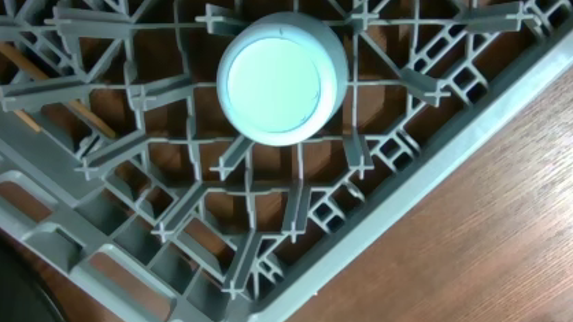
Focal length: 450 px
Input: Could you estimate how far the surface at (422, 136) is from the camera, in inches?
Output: About 12.3 inches.
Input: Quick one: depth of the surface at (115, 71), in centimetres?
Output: About 32.1 centimetres.
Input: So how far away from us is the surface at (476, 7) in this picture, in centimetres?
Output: About 28.6 centimetres.
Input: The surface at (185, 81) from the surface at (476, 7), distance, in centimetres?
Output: About 19.7 centimetres.
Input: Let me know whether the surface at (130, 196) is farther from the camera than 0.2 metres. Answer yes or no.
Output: Yes.
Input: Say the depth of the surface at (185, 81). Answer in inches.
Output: About 12.2 inches.
